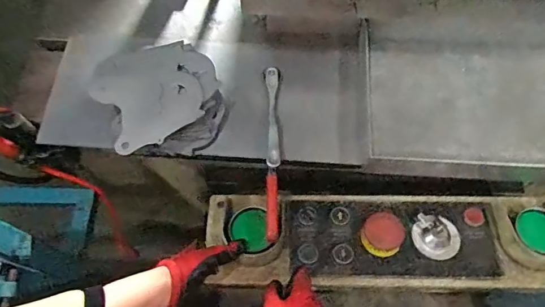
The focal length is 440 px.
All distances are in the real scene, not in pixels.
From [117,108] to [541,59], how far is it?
675 millimetres

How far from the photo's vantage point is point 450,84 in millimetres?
674

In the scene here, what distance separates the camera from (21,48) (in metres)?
0.739

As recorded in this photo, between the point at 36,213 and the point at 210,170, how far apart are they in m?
0.350

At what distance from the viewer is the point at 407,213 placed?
69.8 cm

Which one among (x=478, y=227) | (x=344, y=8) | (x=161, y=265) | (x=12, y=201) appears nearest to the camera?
(x=161, y=265)

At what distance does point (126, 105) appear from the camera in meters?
0.619

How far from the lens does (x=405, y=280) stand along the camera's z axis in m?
0.627

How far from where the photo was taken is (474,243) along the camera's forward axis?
0.660 m

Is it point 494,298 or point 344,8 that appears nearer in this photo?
point 344,8

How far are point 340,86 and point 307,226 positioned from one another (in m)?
0.233

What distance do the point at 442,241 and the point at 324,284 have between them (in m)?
0.183

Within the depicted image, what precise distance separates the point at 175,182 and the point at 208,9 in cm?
41.1

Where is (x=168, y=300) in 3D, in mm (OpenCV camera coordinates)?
(-126, 178, 533)

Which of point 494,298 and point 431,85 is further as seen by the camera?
point 494,298

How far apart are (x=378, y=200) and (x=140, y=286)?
387 mm

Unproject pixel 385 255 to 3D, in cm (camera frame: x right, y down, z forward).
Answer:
(16.6, 14.9, 64.7)

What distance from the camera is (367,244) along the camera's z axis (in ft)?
2.131

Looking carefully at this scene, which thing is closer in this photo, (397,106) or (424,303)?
(397,106)

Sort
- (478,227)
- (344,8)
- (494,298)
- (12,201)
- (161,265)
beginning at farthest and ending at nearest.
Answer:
(494,298) → (12,201) → (478,227) → (344,8) → (161,265)

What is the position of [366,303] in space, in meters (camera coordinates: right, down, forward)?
(0.278, 0.446, 1.310)

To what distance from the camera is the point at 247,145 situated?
756mm

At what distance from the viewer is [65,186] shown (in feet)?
2.695
